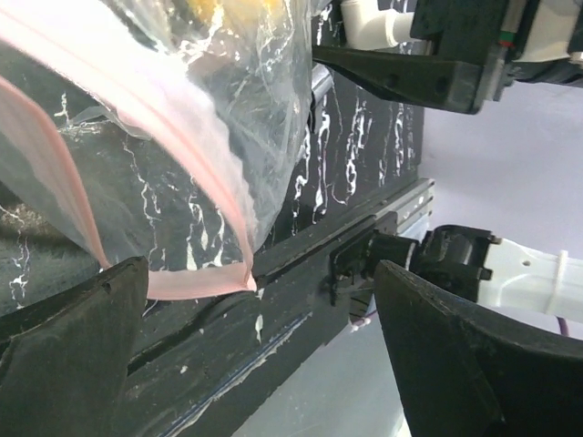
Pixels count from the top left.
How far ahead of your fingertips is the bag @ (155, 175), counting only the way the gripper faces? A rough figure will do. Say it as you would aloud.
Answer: Ten centimetres.
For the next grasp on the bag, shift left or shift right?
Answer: Left.
